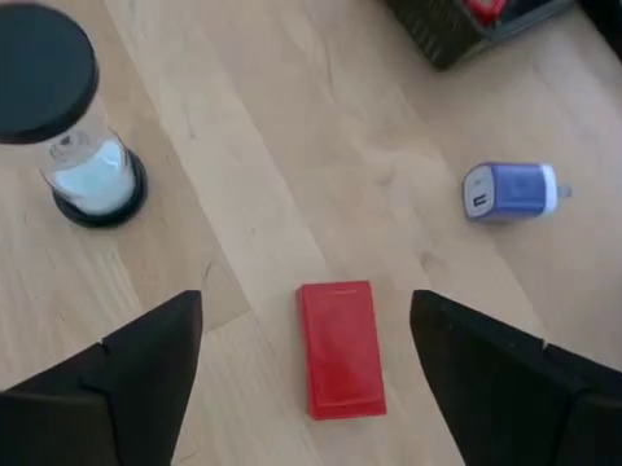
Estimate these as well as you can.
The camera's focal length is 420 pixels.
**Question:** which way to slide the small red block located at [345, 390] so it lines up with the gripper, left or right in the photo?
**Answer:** Left

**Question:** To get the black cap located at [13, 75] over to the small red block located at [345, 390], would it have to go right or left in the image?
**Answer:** Right

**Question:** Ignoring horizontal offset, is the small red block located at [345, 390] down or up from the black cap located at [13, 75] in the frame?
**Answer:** Down

